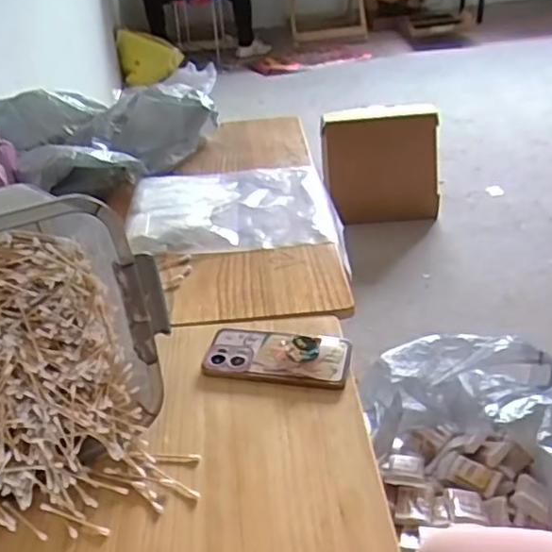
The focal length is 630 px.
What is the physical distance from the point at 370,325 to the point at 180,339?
97.7cm

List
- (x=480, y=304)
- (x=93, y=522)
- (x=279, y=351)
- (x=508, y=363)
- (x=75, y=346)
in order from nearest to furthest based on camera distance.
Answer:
1. (x=93, y=522)
2. (x=75, y=346)
3. (x=279, y=351)
4. (x=508, y=363)
5. (x=480, y=304)

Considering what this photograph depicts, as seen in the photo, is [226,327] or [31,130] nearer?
[226,327]

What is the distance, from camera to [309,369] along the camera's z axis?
0.695 metres

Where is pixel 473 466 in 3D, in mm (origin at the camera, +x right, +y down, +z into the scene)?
(327, 316, 1037)

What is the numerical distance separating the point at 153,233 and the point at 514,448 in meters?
0.688

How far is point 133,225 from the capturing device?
1030mm

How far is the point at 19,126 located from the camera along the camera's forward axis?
120.9 cm

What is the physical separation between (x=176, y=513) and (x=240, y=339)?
0.809ft

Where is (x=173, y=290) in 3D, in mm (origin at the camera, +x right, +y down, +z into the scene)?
(-143, 20, 869)

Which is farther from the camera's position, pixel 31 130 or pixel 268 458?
pixel 31 130

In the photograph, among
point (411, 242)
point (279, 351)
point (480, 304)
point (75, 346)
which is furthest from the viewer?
point (411, 242)

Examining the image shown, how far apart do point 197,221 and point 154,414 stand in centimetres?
45.4

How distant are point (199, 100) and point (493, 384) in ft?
2.647

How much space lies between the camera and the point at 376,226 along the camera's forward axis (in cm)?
206.3

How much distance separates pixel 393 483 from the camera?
1033mm

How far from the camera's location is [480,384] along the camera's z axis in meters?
1.115

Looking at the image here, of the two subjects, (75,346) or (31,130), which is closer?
(75,346)

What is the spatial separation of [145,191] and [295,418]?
60.7cm

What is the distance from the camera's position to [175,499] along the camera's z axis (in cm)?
56.6

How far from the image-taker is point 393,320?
5.647 ft

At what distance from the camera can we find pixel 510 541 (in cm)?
52.1

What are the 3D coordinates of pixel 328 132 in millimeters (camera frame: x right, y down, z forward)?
(171, -464, 2033)
